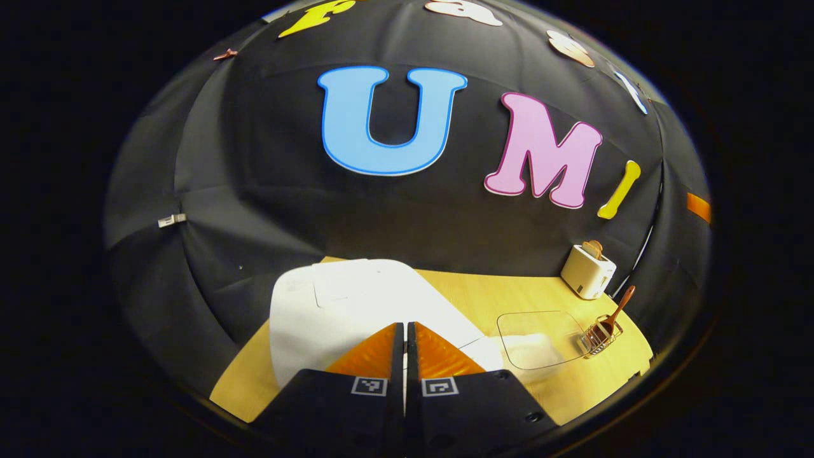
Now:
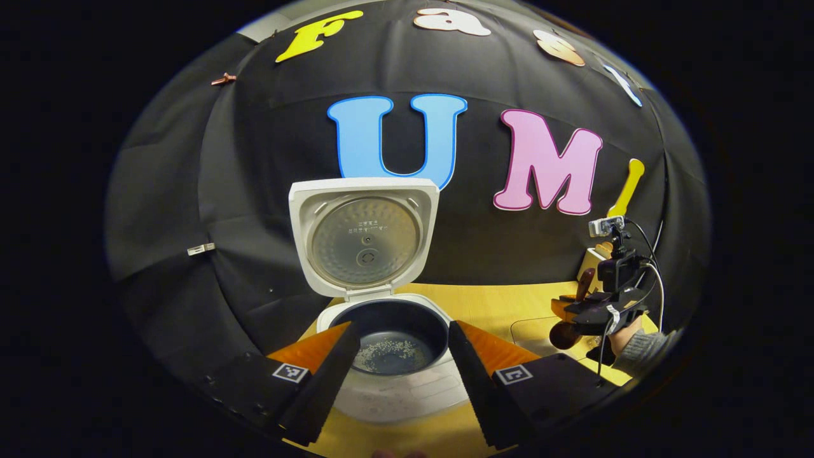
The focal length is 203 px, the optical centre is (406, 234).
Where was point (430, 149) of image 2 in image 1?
[422, 121]
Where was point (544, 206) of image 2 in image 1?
[537, 194]
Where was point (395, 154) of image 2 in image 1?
[384, 125]
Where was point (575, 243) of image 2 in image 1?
[562, 238]
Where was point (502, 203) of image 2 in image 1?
[493, 185]
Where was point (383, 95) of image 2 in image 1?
[379, 65]
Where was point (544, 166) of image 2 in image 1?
[540, 153]
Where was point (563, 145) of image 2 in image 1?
[562, 136]
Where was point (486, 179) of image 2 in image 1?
[479, 160]
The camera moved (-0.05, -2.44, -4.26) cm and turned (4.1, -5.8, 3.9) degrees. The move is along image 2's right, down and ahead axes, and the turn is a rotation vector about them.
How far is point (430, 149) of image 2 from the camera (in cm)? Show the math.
Same point in image 1: (422, 121)
Lens distortion: too large to triangulate
Depth ≈ 43.3 cm
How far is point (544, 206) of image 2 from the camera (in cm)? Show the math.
Same point in image 1: (537, 194)
Lens distortion: too large to triangulate
Depth ≈ 46.3 cm
